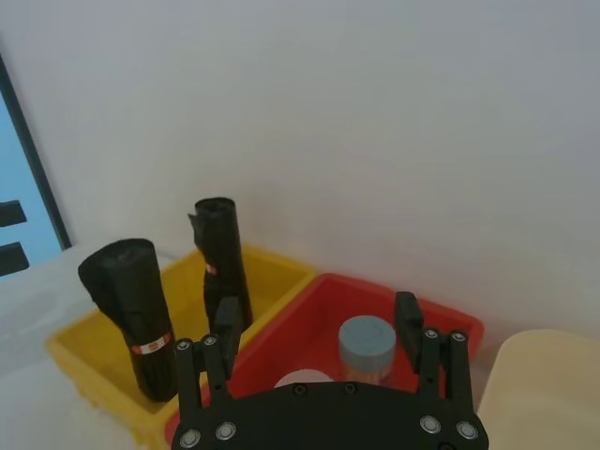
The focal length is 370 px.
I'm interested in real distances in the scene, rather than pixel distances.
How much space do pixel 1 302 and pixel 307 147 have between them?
1.607 ft

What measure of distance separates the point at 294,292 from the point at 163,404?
6.66 inches

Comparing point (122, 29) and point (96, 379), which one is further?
point (122, 29)

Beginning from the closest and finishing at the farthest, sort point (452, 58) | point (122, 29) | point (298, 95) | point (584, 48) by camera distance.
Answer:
point (584, 48) → point (452, 58) → point (298, 95) → point (122, 29)

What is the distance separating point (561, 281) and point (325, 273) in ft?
0.753

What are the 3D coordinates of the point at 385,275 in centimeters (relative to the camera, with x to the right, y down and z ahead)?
(9.3, 5.6, 41.0)

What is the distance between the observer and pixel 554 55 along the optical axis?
251 millimetres

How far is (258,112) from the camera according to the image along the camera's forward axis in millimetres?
414

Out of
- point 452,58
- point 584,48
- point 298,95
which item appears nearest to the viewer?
point 584,48

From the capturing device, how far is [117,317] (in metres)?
0.304

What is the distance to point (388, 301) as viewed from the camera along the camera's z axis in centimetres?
38.6

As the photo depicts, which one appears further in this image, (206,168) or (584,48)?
(206,168)

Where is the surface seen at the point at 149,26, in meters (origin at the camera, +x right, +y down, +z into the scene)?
(-0.185, -0.241, 0.443)

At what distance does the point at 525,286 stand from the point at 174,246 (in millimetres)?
507

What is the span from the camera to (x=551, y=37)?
0.247m

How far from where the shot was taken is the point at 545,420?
12.20 inches

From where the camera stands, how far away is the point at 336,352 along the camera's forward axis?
40.1 cm

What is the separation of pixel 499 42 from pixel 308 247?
0.284 metres

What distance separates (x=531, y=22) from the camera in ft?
0.822

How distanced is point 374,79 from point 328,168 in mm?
103

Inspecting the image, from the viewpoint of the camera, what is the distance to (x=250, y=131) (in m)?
0.431

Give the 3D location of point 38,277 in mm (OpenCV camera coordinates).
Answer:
(-406, 80, 564)

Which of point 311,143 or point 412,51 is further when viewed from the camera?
point 311,143
